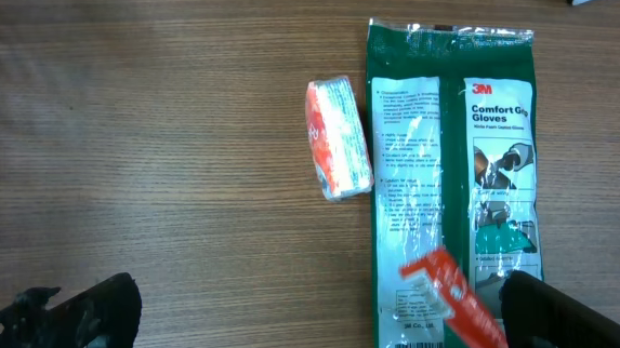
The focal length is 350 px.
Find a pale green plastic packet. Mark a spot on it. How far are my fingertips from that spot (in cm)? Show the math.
Where the fingertips would meet: at (320, 292), depth ≈ 9.5 cm
Pale green plastic packet: at (450, 85), depth ≈ 26.6 cm
Ahead = object depth − fingertip depth = 26.6 − 9.5 = 17.1 cm
Right of the fingertips ≈ 9.7 cm
Down from the fingertips ≈ -9.6 cm
Total distance = √(ahead² + right² + down²) = √(17.1² + 9.7² + (-9.6)²) = 21.9 cm
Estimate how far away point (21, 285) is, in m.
0.232
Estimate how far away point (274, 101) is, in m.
0.262
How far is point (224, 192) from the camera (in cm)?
25.2
